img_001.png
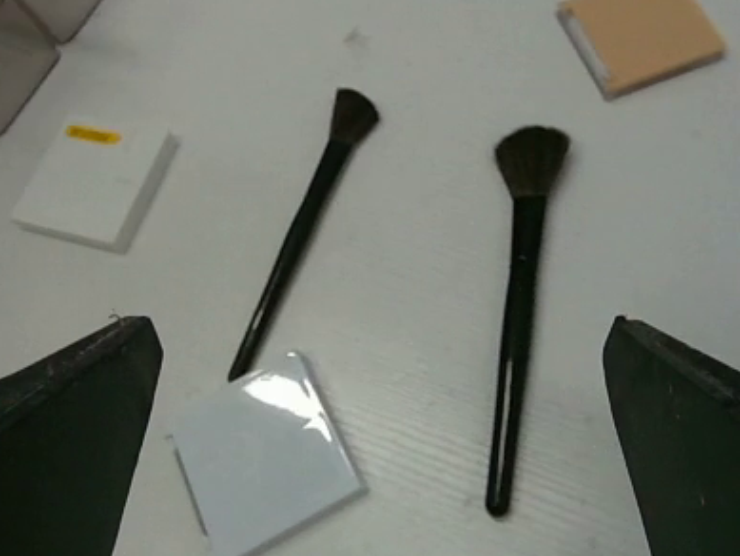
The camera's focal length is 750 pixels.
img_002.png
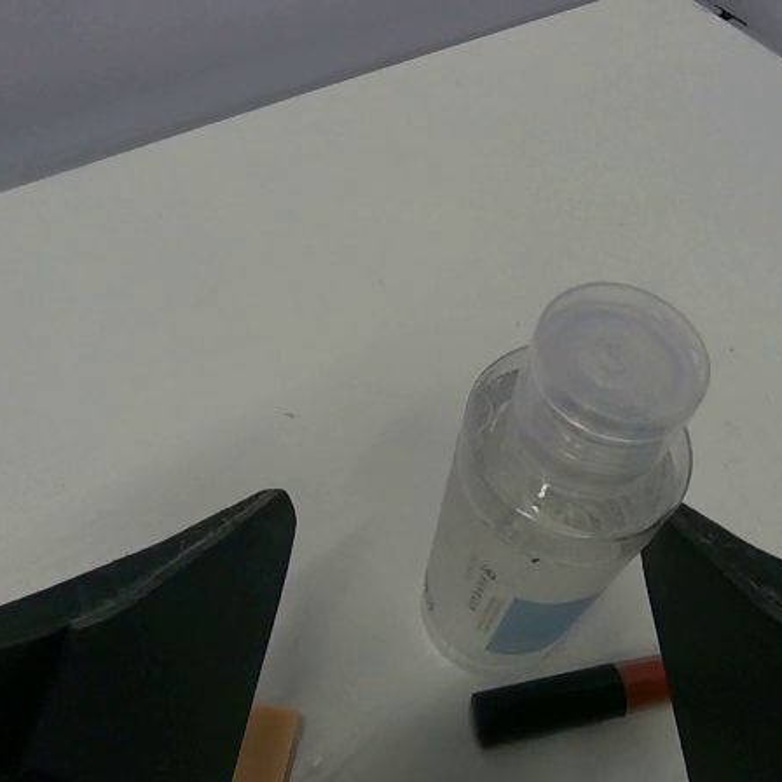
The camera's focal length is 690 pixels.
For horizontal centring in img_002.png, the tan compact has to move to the right.
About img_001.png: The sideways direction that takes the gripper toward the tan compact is right.
